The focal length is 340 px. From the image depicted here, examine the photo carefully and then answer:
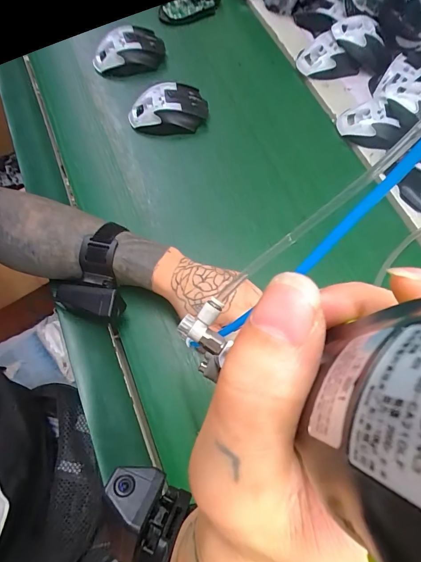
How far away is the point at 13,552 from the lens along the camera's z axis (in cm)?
33.3

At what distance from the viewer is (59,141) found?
0.515 meters

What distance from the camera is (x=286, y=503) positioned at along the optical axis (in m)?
0.087

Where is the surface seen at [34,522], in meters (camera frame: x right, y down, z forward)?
(-0.188, 0.258, 0.359)

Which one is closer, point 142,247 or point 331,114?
point 142,247

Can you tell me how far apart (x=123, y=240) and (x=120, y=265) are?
0.089ft

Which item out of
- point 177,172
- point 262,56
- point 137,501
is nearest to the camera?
point 137,501

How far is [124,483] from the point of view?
190mm

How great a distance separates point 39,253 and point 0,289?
0.395 meters

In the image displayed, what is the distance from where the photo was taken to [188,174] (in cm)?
63.2

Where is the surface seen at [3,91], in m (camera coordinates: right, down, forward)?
(-0.315, -0.288, 0.511)

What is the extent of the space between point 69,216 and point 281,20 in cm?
54.8

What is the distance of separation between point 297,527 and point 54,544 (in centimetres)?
41.4

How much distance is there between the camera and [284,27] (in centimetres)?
62.0

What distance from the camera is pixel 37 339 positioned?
1.634 feet

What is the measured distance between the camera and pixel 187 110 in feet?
1.607

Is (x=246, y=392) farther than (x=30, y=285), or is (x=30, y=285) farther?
(x=30, y=285)

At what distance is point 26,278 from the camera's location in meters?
0.655

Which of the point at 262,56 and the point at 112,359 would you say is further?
the point at 262,56

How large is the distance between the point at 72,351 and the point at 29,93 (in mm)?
409

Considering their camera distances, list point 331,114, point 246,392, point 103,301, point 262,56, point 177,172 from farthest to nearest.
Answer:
1. point 177,172
2. point 331,114
3. point 262,56
4. point 103,301
5. point 246,392

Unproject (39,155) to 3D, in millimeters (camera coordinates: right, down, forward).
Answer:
(-251, -183, 491)

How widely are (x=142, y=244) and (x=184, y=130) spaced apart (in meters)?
0.233
